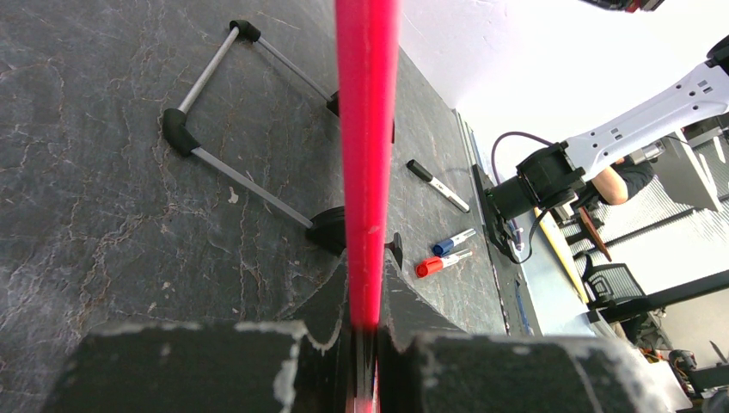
> The spot at (x=697, y=168) — depth? Answer in a sentence.
The camera is 1.754 m from the spot at (x=697, y=168).
> Can you tell if the spot at (x=166, y=286) is closer to the camera than the spot at (x=428, y=227)? Write 1 for yes and 0 for no.
1
> Is it the case that the spot at (x=681, y=163) is closer to the camera than the spot at (x=480, y=273)? Write 1 for yes and 0 for no.
0
> Tell me the distance from the viewpoint to the spot at (x=45, y=303). Answer in a sentence.
The spot at (x=45, y=303) sits about 0.121 m away.
> how about the spot at (x=322, y=163), is it farther than 0.2 m from the camera
Write 1 for yes and 0 for no.
1
> How far is the spot at (x=322, y=163) away from the spot at (x=166, y=286)? Tell me briefly.
0.164 m or so.
